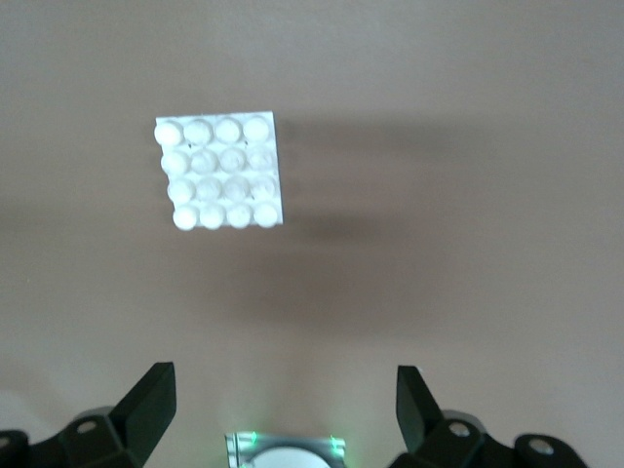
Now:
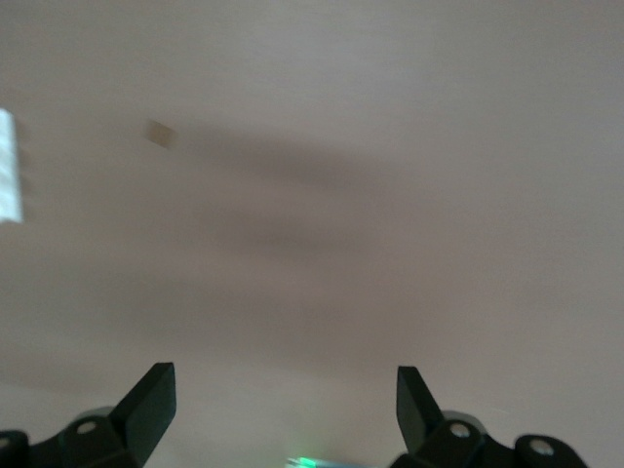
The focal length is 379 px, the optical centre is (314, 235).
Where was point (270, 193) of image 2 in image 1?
[100, 177]
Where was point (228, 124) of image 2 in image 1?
[35, 115]
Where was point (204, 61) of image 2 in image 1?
out of view
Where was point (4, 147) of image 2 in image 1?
out of view
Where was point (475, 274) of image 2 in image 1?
[337, 227]
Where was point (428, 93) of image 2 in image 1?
[214, 38]
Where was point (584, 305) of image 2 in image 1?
[476, 244]
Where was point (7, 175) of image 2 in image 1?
out of view
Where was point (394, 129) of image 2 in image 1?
[193, 86]
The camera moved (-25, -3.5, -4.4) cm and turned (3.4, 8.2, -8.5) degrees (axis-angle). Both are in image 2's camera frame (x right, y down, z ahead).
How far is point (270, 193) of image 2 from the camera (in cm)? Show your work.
In image 1: (100, 177)
Lens distortion: small
Corrected for the turn = (100, 177) rotated by (-3.4, -8.2, 8.5) degrees = (35, 158)
Parallax in x = 35 - 270 = -235 px
Pixels from centre = 35 - 314 = -279 px
Depth = (focal length · move right - pixels from centre · move ahead) / parallax = (379 · (-25) - (-279) · (-4.4)) / (-235) = (-9475 - 1227.6) / (-235) = -10702.6 / (-235) = 45.5 cm
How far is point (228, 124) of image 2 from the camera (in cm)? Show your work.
In image 1: (35, 115)
Lens distortion: small
Corrected for the turn = (35, 115) rotated by (-3.4, -8.2, 8.5) degrees = (-29, 78)
Parallax in x = -29 - 228 = -257 px
Pixels from centre = -29 - 314 = -343 px
Depth = (focal length · move right - pixels from centre · move ahead) / parallax = (379 · (-25) - (-343) · (-4.4)) / (-257) = (-9475 - 1509.2) / (-257) = -10984.2 / (-257) = 42.7 cm
